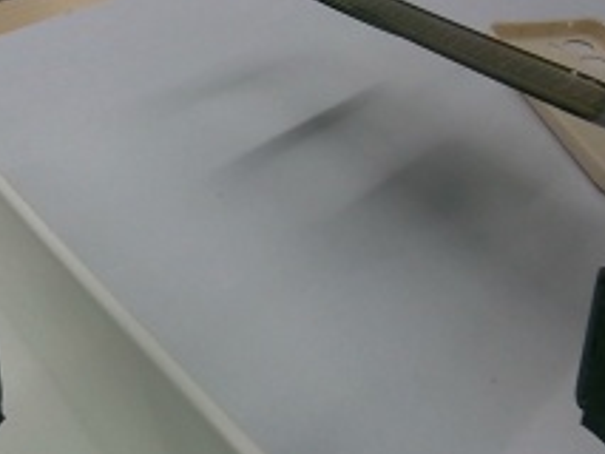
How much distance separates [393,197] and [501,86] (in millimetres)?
130

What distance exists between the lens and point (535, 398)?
215 millimetres

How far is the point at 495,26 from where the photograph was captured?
0.408m

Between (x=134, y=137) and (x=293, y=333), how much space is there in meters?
0.145

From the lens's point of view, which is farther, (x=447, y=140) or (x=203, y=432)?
(x=447, y=140)

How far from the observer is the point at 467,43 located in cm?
21.2

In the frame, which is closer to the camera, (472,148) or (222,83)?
(472,148)

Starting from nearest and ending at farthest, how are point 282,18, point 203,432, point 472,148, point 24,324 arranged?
point 203,432 → point 24,324 → point 472,148 → point 282,18

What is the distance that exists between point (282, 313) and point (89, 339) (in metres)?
0.106

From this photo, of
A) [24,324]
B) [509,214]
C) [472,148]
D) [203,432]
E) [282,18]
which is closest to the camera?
[203,432]

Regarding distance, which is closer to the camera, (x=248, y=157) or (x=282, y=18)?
(x=248, y=157)

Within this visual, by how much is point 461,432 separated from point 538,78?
0.116m

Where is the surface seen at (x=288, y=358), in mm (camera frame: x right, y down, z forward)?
(-6, 46, 215)

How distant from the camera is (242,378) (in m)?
0.207

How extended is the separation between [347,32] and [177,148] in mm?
168

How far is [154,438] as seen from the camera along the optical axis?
12.8 cm

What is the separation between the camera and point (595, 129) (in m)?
0.341

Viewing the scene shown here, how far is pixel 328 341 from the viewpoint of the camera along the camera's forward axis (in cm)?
22.3

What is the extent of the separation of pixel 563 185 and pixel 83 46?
11.24 inches

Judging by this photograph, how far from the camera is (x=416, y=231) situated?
0.273 metres

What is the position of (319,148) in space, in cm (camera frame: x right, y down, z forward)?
(0.7, -3.9, 31.3)

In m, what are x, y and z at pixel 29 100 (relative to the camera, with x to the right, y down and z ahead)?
(-0.151, -0.070, 0.326)

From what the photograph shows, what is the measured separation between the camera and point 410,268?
0.256 meters
